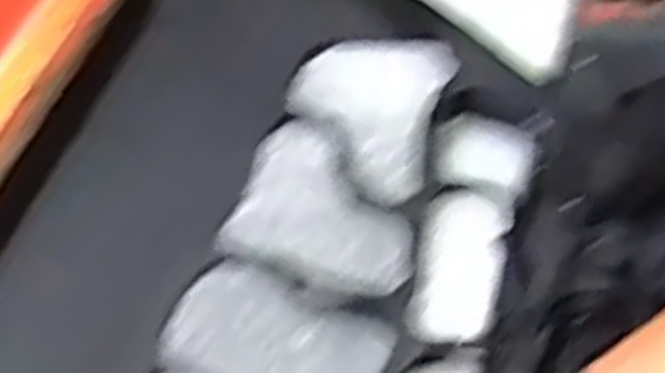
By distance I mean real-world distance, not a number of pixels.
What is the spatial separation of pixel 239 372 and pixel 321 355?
0.049 meters

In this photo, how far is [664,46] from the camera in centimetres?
74.8

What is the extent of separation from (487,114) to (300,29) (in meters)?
0.150

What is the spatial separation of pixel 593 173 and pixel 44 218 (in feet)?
1.072

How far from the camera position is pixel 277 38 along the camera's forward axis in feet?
2.467

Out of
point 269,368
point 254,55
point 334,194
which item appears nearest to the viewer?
point 269,368

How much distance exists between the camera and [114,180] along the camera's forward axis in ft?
2.216

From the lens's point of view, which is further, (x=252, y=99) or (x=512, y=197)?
(x=252, y=99)

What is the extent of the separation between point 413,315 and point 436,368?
0.048m

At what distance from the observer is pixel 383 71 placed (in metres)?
0.722

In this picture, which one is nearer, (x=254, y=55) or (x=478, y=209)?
(x=478, y=209)

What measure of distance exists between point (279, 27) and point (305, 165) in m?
0.119

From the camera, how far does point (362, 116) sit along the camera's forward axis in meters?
0.705

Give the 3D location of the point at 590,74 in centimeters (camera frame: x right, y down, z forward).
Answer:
(18.1, -7.9, 76.6)

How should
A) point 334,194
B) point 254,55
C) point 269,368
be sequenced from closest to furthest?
point 269,368, point 334,194, point 254,55

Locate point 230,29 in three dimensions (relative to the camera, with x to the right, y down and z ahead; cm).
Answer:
(-6.8, -10.4, 74.6)

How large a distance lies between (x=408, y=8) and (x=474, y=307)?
0.225 metres

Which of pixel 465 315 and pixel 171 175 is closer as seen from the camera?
pixel 465 315

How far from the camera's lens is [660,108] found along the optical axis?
63.3 centimetres

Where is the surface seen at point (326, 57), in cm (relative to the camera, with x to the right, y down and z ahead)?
(-0.4, -8.6, 74.1)

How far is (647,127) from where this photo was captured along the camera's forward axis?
2.041ft

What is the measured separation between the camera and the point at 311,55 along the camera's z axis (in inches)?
29.37

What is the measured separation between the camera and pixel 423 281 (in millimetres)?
621
